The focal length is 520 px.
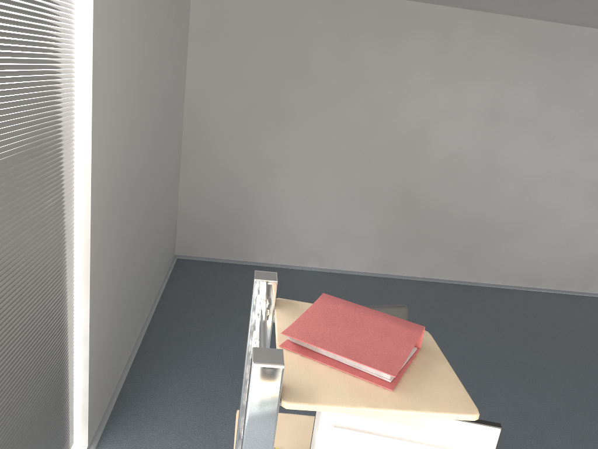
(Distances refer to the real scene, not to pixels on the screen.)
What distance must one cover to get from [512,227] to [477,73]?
1827 mm

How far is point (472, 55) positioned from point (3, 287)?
5.02 meters

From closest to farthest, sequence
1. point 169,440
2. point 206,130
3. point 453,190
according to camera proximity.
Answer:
point 169,440, point 206,130, point 453,190

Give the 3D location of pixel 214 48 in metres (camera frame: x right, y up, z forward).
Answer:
(-0.86, 1.78, 5.23)

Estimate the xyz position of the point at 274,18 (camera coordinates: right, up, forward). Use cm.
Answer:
(-25, 206, 519)

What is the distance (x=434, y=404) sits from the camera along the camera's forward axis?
4.03 ft

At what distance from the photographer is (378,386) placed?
4.17 ft

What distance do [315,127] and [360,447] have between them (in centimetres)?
439

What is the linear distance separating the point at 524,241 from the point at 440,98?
200 centimetres

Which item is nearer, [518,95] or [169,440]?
[169,440]

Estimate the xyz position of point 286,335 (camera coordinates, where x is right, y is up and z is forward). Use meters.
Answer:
(-0.03, -0.29, 1.37)

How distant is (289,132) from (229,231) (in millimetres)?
1287

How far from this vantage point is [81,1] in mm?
2225

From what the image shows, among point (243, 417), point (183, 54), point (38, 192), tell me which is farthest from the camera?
point (183, 54)

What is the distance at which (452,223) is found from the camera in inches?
235

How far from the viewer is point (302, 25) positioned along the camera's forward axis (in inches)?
206

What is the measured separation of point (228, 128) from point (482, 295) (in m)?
3.41

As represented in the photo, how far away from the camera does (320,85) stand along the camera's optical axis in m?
5.41

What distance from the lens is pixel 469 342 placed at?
4.77m

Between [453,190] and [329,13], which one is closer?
[329,13]

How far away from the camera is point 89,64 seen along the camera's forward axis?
2301 mm

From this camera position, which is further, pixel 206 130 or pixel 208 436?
pixel 206 130

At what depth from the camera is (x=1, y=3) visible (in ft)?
5.26
